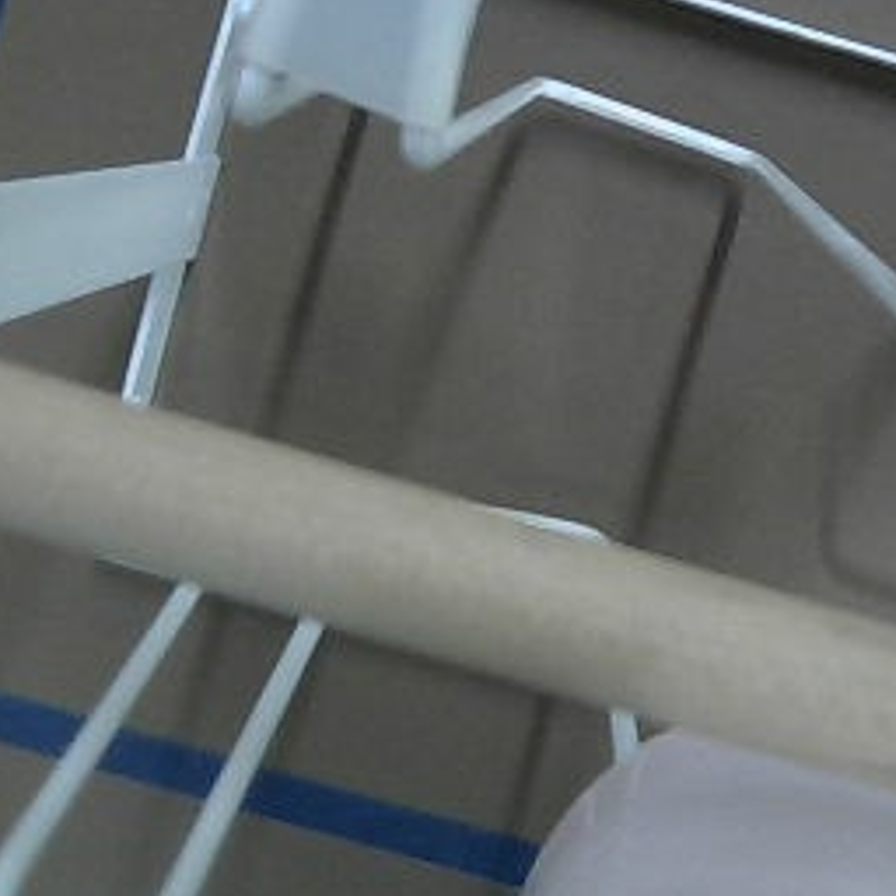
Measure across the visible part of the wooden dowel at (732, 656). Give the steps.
Actual span ≈ 1.3 cm
Edge pixels: (711, 732), (754, 585)
Span in the image = sqrt((754 - 711)^2 + (732 - 585)^2) = 153 px
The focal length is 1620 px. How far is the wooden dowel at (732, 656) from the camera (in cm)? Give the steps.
Depth = focal length * actual span / span in the image = 1620 * 1.3 / 153 = 13.8 cm
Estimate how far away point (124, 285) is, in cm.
30.8
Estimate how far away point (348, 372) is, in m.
0.308
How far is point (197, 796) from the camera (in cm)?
31.8
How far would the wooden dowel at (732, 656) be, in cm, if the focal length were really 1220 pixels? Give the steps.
Depth = focal length * actual span / span in the image = 1220 * 1.3 / 153 = 10.4 cm
